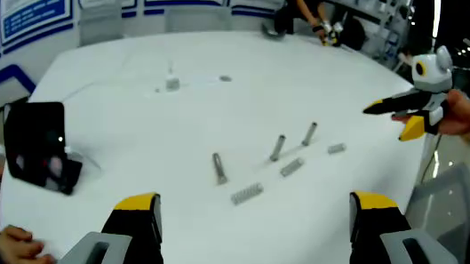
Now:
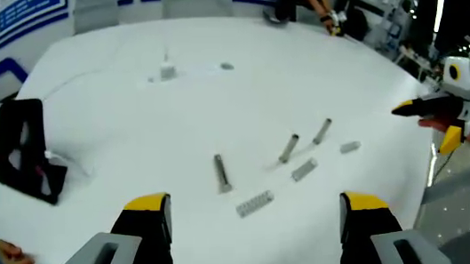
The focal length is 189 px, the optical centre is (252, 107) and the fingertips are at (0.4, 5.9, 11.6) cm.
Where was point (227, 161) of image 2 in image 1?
[223, 159]
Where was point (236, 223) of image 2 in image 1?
[230, 210]
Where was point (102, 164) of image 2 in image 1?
[111, 162]
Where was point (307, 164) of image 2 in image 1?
[295, 163]
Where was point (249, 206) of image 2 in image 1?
[241, 196]
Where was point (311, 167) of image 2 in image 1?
[298, 165]
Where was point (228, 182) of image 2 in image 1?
[224, 176]
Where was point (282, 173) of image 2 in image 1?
[272, 170]
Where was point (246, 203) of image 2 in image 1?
[239, 193]
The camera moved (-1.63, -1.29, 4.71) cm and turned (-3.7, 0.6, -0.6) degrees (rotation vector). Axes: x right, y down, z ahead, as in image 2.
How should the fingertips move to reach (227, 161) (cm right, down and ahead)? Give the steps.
In image 1: (223, 159)
Lens distortion: small
With the camera's turn undone = (223, 159) rotated by (3.7, -0.6, 0.6) degrees = (221, 146)
Disparity in y = 146 - 161 = -15 px
Pixels from centre = 146 - 107 = 39 px
Depth = (focal length · move down - pixels from centre · move ahead) / disparity = (189 · (-1.29) - 39 · 4.71) / (-15) = (-243.81 - 183.69) / (-15) = -427.5 / (-15) = 28.5 cm
Right of the camera ≈ -4.0 cm
Down from the camera ≈ 8.5 cm
Offset = (right, down, depth) - fingertips = (-4.0, 8.5, 28.5) - (0.4, 5.9, 11.6) = (-4.4, 2.6, 16.9) cm
Is that point where the fingertips would close? no
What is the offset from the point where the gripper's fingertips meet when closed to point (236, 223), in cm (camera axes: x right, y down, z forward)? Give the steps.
In image 1: (230, 210)
Lens distortion: too large to triangulate
Depth ≈ 20.5 cm
Right of the camera ≈ -2.0 cm
Down from the camera ≈ 14.6 cm
Offset = (right, down, depth) - fingertips = (-2.0, 14.6, 20.5) - (0.4, 5.9, 11.6) = (-2.4, 8.7, 8.9) cm
Is that point where the fingertips would close? no
